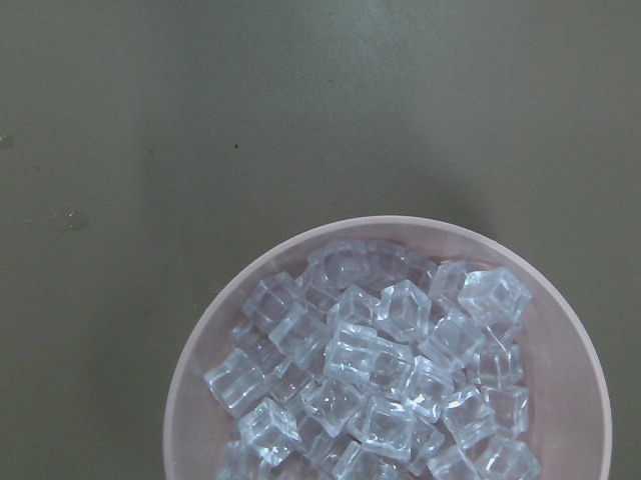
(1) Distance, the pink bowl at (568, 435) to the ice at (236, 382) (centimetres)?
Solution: Roughly 16.8 centimetres.
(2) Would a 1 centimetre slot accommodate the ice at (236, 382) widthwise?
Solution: no
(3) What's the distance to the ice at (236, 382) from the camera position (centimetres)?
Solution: The ice at (236, 382) sits about 23.8 centimetres away.
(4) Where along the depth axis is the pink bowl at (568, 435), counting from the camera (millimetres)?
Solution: Approximately 230 millimetres.
